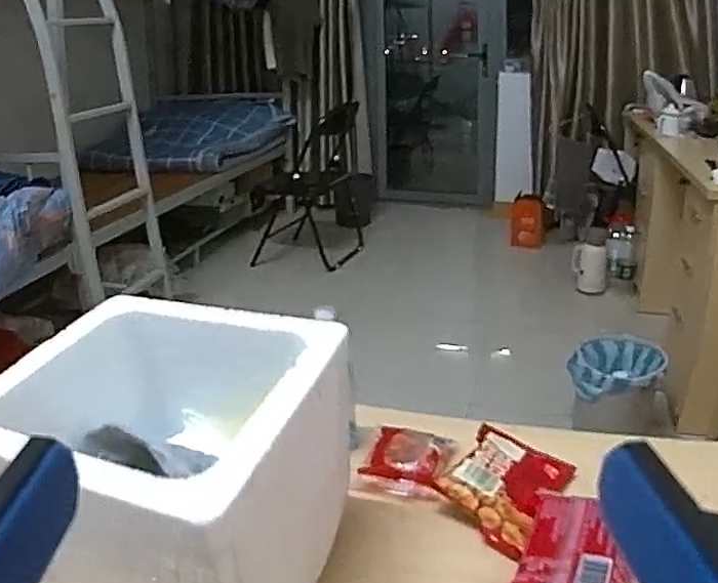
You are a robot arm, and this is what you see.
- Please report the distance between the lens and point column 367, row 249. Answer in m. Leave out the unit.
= 3.205
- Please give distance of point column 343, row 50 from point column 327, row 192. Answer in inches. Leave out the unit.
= 37.1
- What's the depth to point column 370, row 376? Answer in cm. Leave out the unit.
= 207.0
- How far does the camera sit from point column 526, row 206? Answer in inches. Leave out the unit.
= 123.9
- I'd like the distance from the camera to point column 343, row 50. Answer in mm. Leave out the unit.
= 3545
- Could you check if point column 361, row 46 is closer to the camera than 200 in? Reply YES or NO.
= YES.
